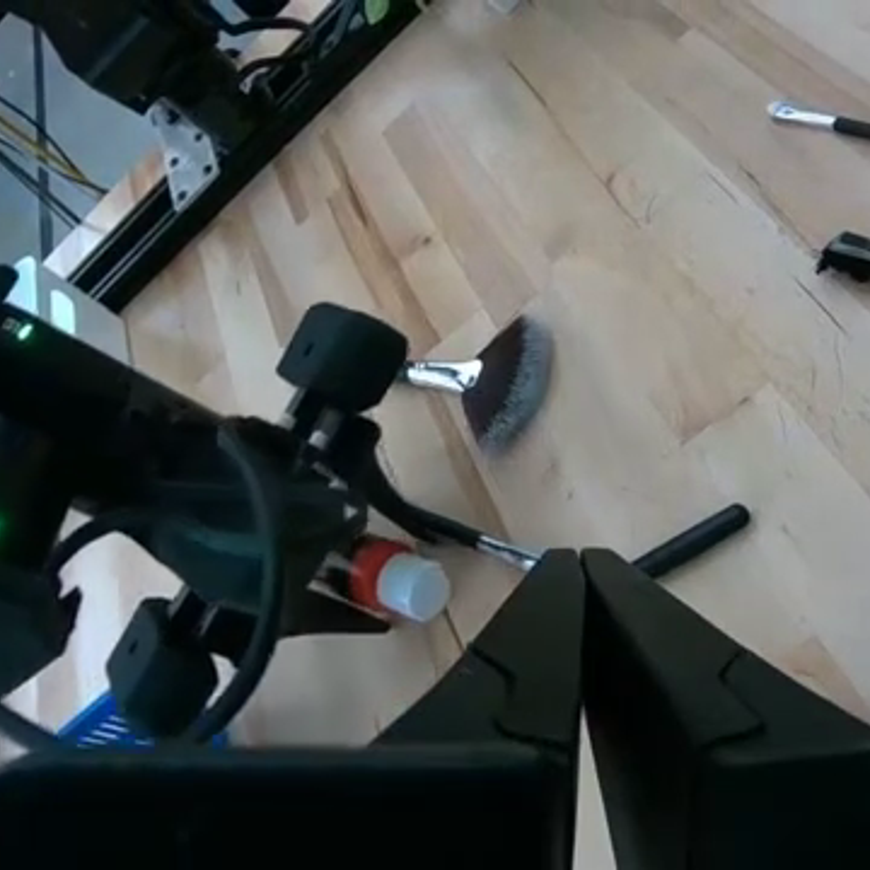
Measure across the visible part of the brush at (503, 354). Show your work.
Physical size ~ 5.3 cm
Endpoints: (462, 401), (533, 322)
Apparent size = sqrt((533 - 462)**2 + (401 - 322)**2) = 106 px
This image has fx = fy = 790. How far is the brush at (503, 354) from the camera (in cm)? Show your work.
Depth = focal length * physical size / apparent size = 790 * 5.3 / 106 = 39.5 cm
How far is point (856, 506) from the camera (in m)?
0.28
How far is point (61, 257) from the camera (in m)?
0.74
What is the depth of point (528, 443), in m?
0.37
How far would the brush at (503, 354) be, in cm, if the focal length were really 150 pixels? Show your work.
Depth = focal length * physical size / apparent size = 150 * 5.3 / 106 = 7.5 cm
